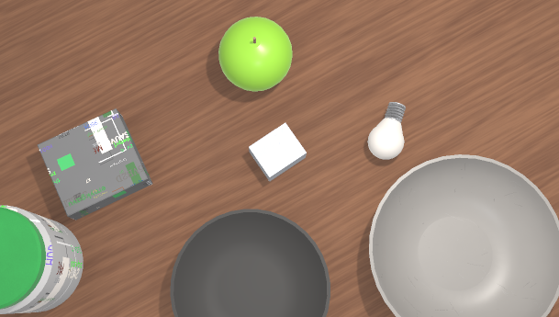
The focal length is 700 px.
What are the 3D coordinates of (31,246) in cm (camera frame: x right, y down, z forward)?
(-19.2, 6.8, 53.8)

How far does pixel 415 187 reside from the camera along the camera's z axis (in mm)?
650

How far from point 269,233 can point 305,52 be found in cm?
18.3

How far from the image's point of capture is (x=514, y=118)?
686 millimetres

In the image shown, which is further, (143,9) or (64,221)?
(143,9)

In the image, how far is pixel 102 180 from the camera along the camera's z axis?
2.094 feet

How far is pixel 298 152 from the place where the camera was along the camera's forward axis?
2.144 ft

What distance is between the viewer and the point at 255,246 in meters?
0.65

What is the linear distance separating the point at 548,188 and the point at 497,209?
2.23 inches

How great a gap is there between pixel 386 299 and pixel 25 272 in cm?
29.9

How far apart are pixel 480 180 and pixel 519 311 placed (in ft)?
0.39

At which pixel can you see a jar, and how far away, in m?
(10, 261), 0.536 m

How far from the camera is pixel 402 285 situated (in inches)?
25.27

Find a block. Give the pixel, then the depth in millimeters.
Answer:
(277, 152), 653 millimeters

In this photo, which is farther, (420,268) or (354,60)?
(354,60)

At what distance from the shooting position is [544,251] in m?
0.64

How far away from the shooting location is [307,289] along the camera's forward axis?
639 millimetres

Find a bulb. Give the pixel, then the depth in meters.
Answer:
(388, 133), 0.648 meters

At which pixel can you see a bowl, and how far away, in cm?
(467, 253), 65.6 cm

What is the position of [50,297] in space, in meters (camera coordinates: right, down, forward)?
(-0.193, 0.117, 0.586)
